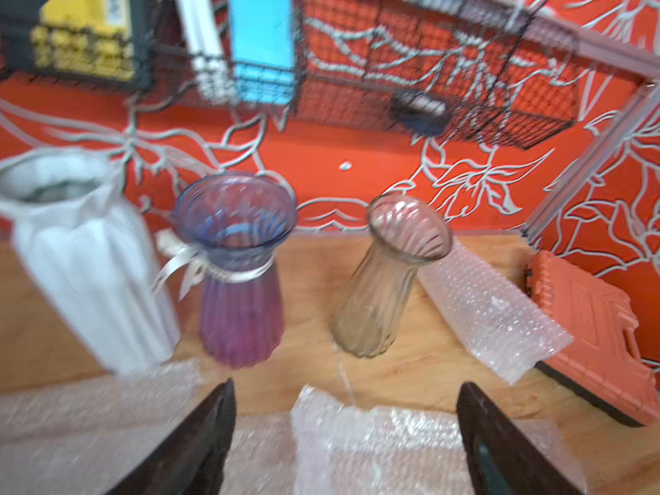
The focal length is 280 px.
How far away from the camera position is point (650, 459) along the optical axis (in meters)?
0.378

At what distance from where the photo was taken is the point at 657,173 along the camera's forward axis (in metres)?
0.497

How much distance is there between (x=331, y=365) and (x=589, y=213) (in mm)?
690

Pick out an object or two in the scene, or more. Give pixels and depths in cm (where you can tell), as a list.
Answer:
- clear vase (380, 286)
- white vase (85, 274): 22.8 cm
- purple vase (241, 300): 28.4 cm

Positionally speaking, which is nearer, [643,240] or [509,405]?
[509,405]

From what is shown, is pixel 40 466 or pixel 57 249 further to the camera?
pixel 40 466

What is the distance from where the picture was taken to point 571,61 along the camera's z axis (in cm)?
43.8

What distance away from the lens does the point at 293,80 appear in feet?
0.810

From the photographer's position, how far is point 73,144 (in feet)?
1.292

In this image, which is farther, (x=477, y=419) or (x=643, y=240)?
(x=643, y=240)

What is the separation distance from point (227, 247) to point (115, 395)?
240 mm

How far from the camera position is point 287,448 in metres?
0.324

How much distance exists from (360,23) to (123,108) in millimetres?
323

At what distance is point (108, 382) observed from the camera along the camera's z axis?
336mm

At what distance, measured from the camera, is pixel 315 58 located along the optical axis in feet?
1.200

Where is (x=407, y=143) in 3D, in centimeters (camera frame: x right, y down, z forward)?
(14.4, -17.8, 49.6)

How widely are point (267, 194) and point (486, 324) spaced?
1.127 ft

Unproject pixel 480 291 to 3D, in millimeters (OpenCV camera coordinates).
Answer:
(229, 62, 406)
